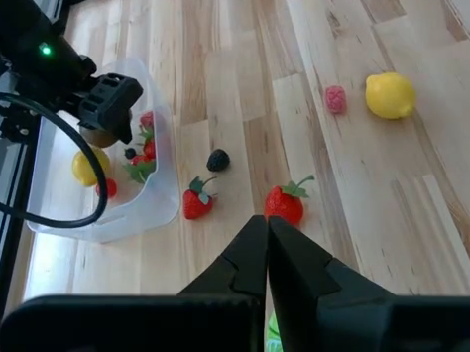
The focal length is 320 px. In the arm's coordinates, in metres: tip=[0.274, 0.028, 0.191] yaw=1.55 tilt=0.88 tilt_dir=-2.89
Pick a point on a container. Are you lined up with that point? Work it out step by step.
Container: pixel (144, 206)
Where the gripper would land if lowered vertically: (326, 299)
Error right in the image ≈ -0.164 m
Error up in the image ≈ 0.090 m
Image right, in the arm's axes = (cos(yaw), sin(yaw)) = (cos(1.55), sin(1.55)) = (0.021, 1.000)
Image up, in the arm's axes = (-sin(yaw), cos(yaw)) = (-1.000, 0.021)
Move = error right * image right + error up * image up = -0.164 * (0.021, 1.000) + 0.090 * (-1.000, 0.021) = (-0.093, -0.162) m
Target = tip + move = (0.274, 0.028) + (-0.093, -0.162) = (0.181, -0.134) m
Length of the move = sqrt((-0.093)^2 + (-0.162)^2) = 0.187 m
Lined up (within 0.02 m)? 0.187 >= 0.02, so no
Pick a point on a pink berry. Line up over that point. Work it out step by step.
Pink berry: pixel (335, 93)
Where the gripper would land if lowered vertically: (326, 299)
Error right in the image ≈ 0.037 m
Error up in the image ≈ 0.204 m
Image right, in the arm's axes = (cos(yaw), sin(yaw)) = (cos(1.55), sin(1.55)) = (0.021, 1.000)
Image up, in the arm's axes = (-sin(yaw), cos(yaw)) = (-1.000, 0.021)
Move = error right * image right + error up * image up = 0.037 * (0.021, 1.000) + 0.204 * (-1.000, 0.021) = (-0.203, 0.041) m
Target = tip + move = (0.274, 0.028) + (-0.203, 0.041) = (0.071, 0.069) m
Length of the move = sqrt((-0.203)^2 + 0.041^2) = 0.207 m
Lined up to begin with (within 0.02 m)? 0.207 >= 0.02, so no
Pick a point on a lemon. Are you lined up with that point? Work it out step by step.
Lemon: pixel (391, 94)
Where the gripper would land if lowered vertically: (326, 299)
Error right in the image ≈ 0.086 m
Error up in the image ≈ 0.180 m
Image right, in the arm's axes = (cos(yaw), sin(yaw)) = (cos(1.55), sin(1.55)) = (0.021, 1.000)
Image up, in the arm's axes = (-sin(yaw), cos(yaw)) = (-1.000, 0.021)
Move = error right * image right + error up * image up = 0.086 * (0.021, 1.000) + 0.180 * (-1.000, 0.021) = (-0.178, 0.090) m
Target = tip + move = (0.274, 0.028) + (-0.178, 0.090) = (0.096, 0.118) m
Length of the move = sqrt((-0.178)^2 + 0.090^2) = 0.199 m
Lined up (within 0.02 m)? 0.199 >= 0.02, so no
